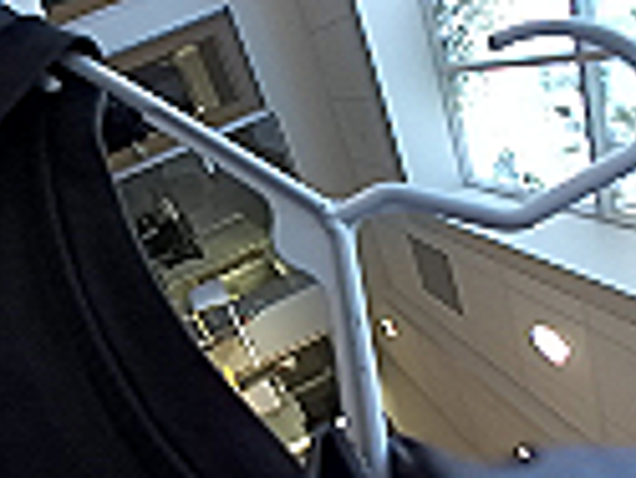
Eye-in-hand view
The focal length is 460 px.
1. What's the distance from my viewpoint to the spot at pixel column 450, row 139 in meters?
3.82 m
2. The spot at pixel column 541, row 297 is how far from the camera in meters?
2.91 m
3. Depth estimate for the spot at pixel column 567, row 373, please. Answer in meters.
2.91 m
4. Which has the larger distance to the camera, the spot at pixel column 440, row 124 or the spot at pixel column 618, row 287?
the spot at pixel column 440, row 124
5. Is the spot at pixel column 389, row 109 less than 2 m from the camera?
no
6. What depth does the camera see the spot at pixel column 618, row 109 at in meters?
2.62 m
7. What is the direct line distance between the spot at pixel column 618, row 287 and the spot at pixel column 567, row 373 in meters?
0.82 m
